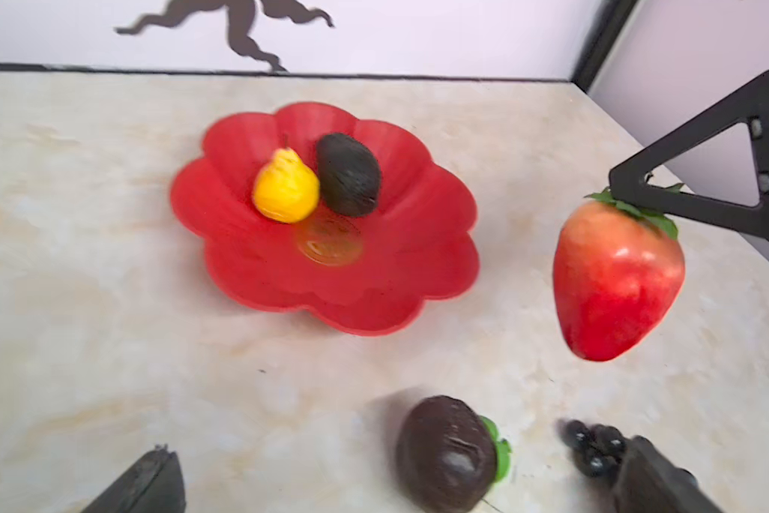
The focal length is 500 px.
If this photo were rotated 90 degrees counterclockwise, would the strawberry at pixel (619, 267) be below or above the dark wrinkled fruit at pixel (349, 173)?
above

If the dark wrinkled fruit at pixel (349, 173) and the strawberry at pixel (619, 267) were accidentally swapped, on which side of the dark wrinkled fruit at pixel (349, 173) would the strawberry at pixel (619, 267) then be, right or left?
left

